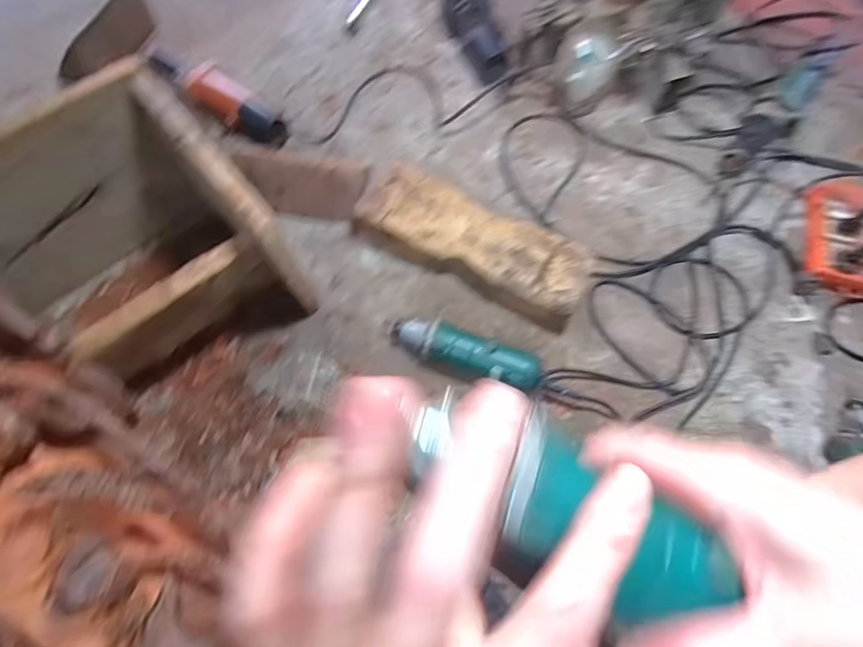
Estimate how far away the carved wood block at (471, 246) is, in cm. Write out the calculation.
Opposite edges: (365, 188), (582, 296)
Physical size across the line of sight ≈ 34.7 cm
Size in pixels = √((582 − 365)² + (296 − 188)²) = 242 px
Focal length ≈ 460 px
Depth = focal length × physical size ÷ size in pixels = 460 × 34.7 ÷ 242 = 66.0 cm
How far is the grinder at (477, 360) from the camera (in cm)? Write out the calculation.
Opposite edges: (392, 327), (540, 382)
Physical size across the line of sight ≈ 20.6 cm
Size in pixels = √((540 − 392)² + (382 − 327)²) = 158 px
Depth = focal length × physical size ÷ size in pixels = 460 × 20.6 ÷ 158 = 60.0 cm
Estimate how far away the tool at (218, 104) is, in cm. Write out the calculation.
Opposite edges: (153, 48), (283, 145)
Physical size across the line of sight ≈ 28.4 cm
Size in pixels = √((283 − 153)² + (145 − 48)²) = 162 px
Depth = focal length × physical size ÷ size in pixels = 460 × 28.4 ÷ 162 = 80.6 cm
